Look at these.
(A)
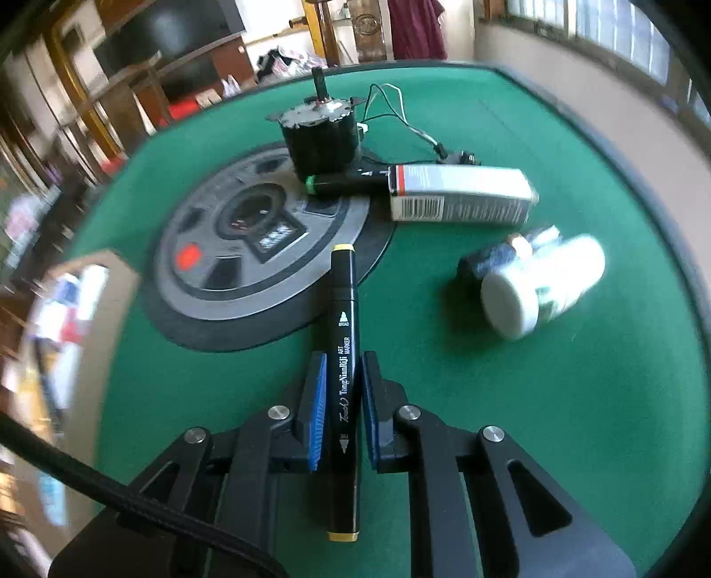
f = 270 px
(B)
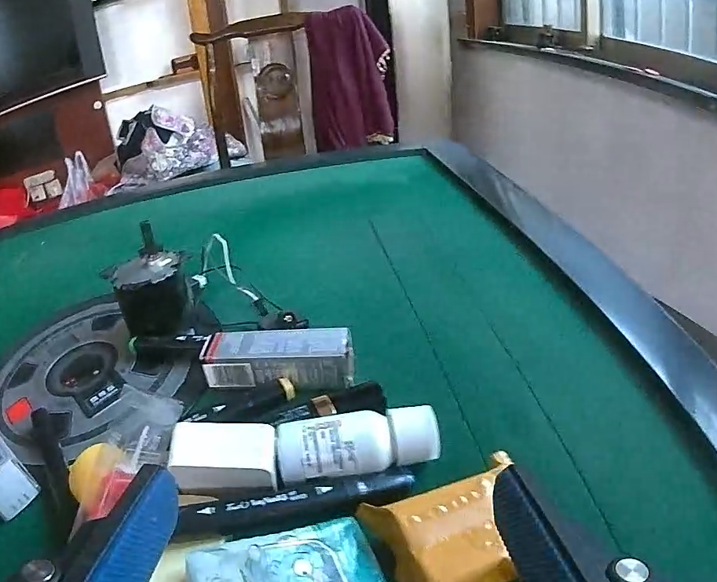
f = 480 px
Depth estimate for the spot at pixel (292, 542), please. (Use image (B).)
7.0 in.
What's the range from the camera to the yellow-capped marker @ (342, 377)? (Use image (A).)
4.4 in.
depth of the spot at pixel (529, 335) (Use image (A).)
5.1 in.
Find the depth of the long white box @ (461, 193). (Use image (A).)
6.1 in.
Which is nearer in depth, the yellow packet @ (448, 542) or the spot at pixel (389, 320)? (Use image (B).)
The yellow packet @ (448, 542).
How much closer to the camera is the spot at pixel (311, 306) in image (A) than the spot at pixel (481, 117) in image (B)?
64.4 in.
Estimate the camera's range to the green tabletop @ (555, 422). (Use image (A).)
4.0 in.
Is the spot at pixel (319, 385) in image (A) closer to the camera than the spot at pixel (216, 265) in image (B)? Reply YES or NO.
YES.
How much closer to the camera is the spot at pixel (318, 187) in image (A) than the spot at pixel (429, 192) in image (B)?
14.4 in.
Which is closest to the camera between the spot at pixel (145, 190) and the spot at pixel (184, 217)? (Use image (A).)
The spot at pixel (184, 217).
